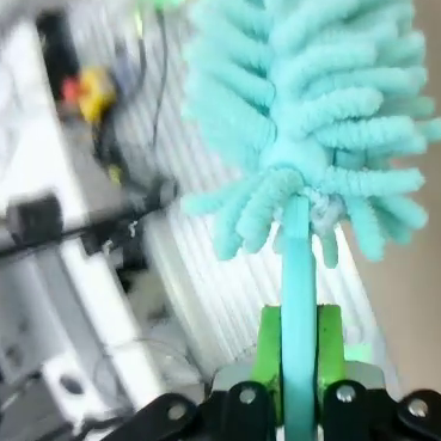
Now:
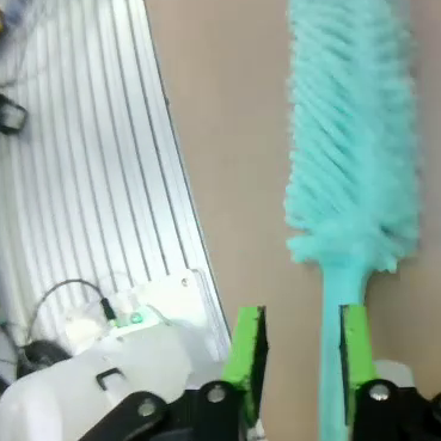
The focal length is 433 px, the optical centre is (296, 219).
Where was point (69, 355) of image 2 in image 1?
hidden
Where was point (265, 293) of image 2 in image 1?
out of view
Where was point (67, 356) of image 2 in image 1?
hidden
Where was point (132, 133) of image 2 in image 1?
hidden
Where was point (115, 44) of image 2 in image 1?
hidden
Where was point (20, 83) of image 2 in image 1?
[158, 148]
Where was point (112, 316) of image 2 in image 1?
hidden
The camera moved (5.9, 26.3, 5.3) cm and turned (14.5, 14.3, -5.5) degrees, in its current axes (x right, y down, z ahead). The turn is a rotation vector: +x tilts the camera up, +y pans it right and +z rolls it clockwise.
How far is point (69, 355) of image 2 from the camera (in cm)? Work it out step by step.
Same point in image 1: hidden, so can't triangulate
Depth by eye ≈ 56.1 cm
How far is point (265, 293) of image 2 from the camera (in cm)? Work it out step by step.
Same point in image 1: out of view, so can't triangulate
Depth by eye ≈ 34.4 cm
